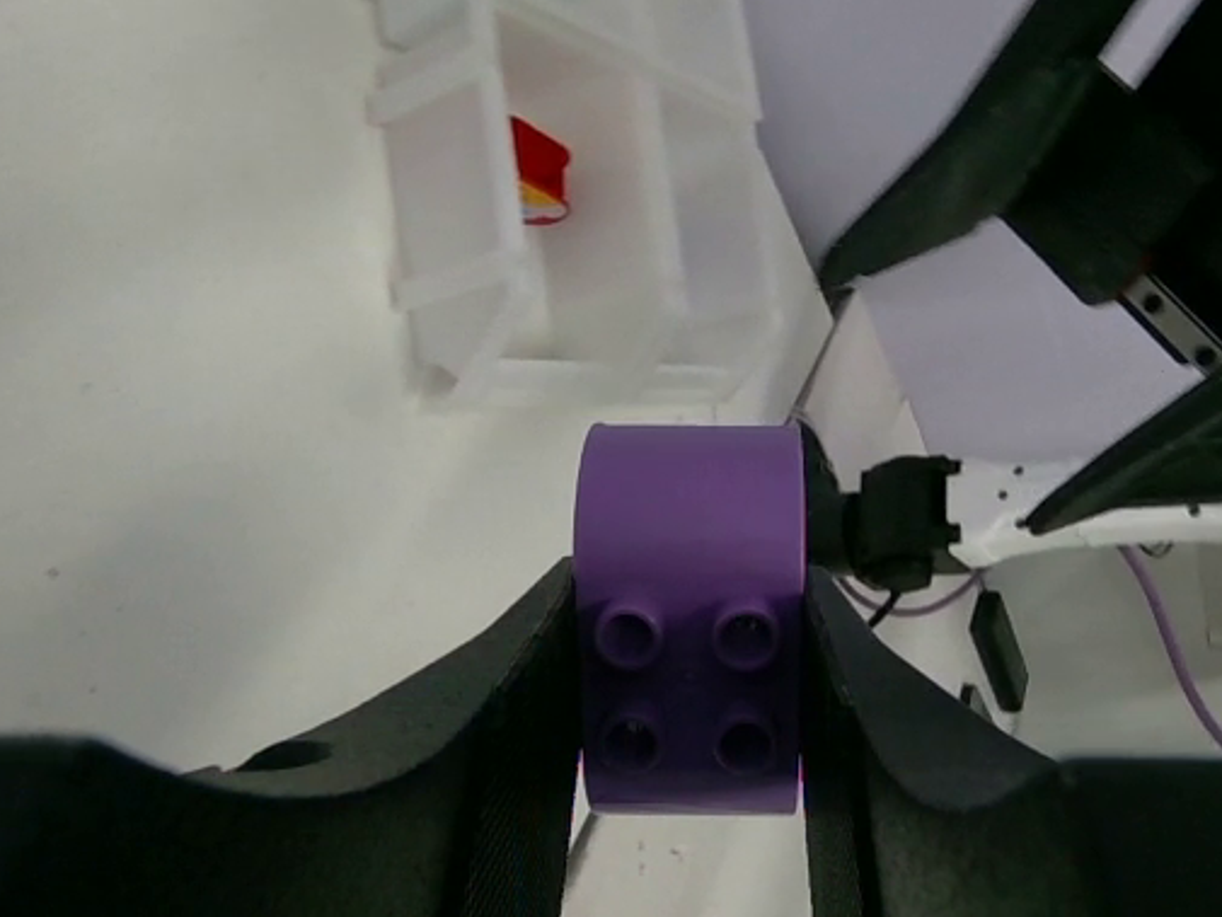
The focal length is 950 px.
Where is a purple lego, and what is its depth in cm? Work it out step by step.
Position in the image: (690, 514)
Endpoints: (689, 429), (689, 811)
Apparent span = 811 - 429 = 382 px
Real span ≈ 5.3 cm
Depth = focal length × real span / apparent span = 950 × 5.3 / 382 = 13.2 cm
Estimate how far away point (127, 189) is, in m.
0.343
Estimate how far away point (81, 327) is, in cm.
32.5
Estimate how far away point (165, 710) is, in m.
0.334
